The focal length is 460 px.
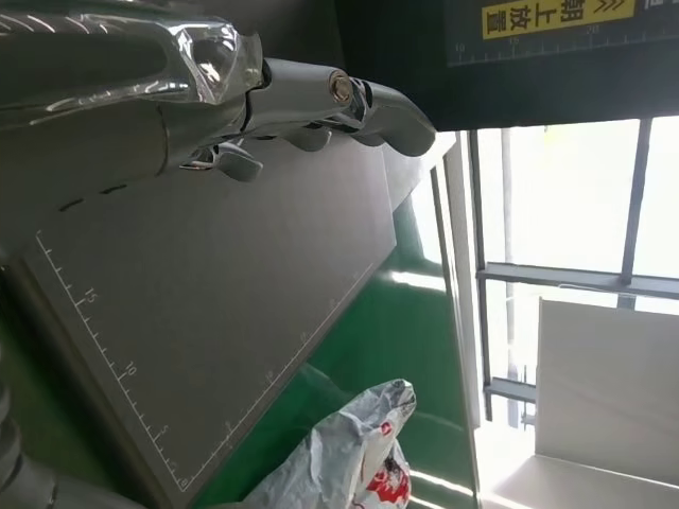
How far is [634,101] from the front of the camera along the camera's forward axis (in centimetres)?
31.6

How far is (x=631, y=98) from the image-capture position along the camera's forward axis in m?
0.316

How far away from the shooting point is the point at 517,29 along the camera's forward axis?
331mm

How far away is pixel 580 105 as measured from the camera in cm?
33.3

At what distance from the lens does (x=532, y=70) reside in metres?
0.338

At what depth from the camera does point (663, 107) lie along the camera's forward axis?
12.19 inches
